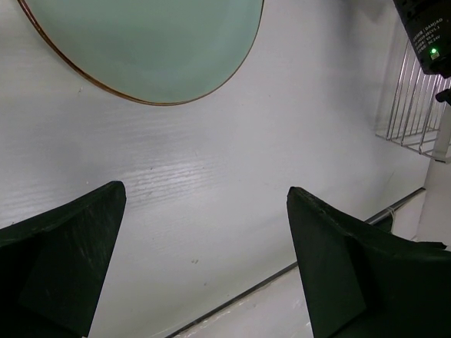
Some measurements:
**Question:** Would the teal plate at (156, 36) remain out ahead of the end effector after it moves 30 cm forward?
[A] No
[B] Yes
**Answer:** A

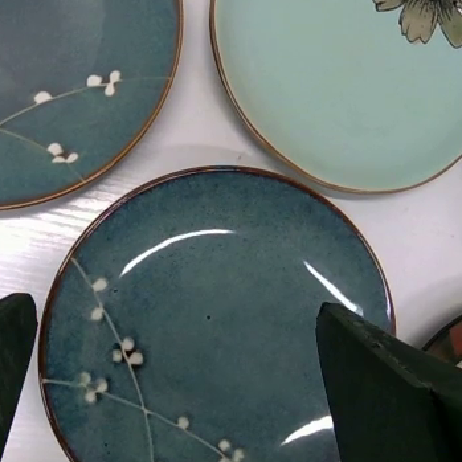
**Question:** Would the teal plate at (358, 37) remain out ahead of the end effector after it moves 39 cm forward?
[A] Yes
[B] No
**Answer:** B

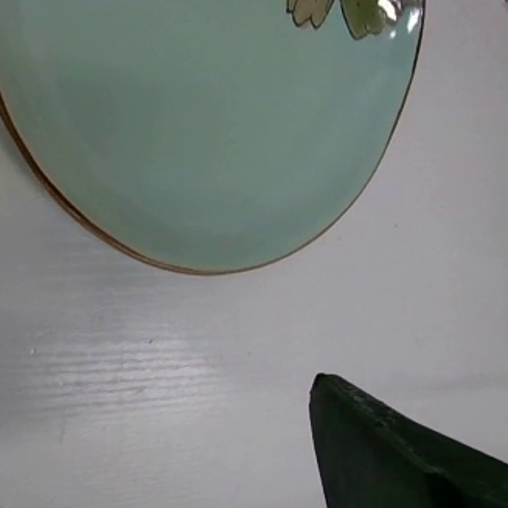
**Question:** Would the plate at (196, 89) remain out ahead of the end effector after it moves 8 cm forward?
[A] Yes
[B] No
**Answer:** A

